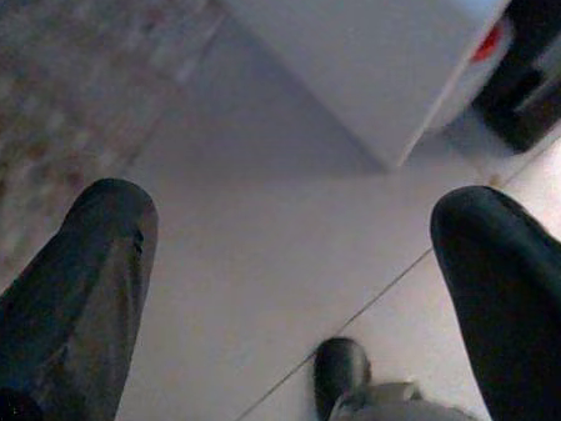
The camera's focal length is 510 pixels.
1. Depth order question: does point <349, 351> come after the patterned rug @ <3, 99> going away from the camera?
No
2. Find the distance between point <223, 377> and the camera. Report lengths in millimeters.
Roughly 637 mm
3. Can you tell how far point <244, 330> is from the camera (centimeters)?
Roughly 64.3 cm
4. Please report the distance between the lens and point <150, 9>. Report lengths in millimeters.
Roughly 728 mm
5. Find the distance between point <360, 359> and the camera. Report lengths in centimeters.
Roughly 61.6 cm
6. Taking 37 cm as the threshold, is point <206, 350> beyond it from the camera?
Yes
